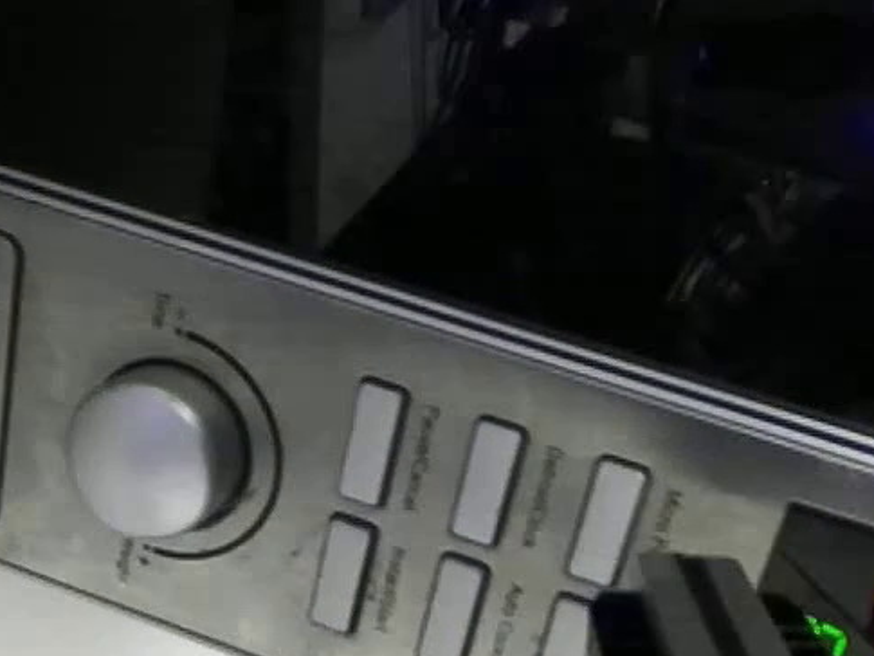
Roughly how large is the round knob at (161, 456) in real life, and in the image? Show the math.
True span: about 3.1 cm
Endpoints: (119, 372), (196, 527)
Span in pixels = sqrt((196 - 119)^2 + (527 - 372)^2) = 173 px
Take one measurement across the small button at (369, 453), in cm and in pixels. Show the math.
True span: about 2.2 cm
Endpoints: (359, 502), (384, 384)
Span in pixels = sqrt((384 - 359)^2 + (502 - 384)^2) = 121 px
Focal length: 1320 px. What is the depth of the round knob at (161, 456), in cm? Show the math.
Distance from the camera = focal length * true span / span in pixels = 1320 * 3.1 / 173 = 23.7 cm
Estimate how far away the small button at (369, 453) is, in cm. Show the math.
Distance from the camera = focal length * true span / span in pixels = 1320 * 2.2 / 121 = 24.0 cm
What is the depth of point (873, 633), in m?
0.22
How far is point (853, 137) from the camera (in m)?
0.19
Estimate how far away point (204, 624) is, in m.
0.26
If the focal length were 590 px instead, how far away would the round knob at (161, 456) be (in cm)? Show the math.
Distance from the camera = focal length * true span / span in pixels = 590 * 3.1 / 173 = 10.6 cm
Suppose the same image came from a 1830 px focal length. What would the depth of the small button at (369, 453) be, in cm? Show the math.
Distance from the camera = focal length * true span / span in pixels = 1830 * 2.2 / 121 = 33.3 cm
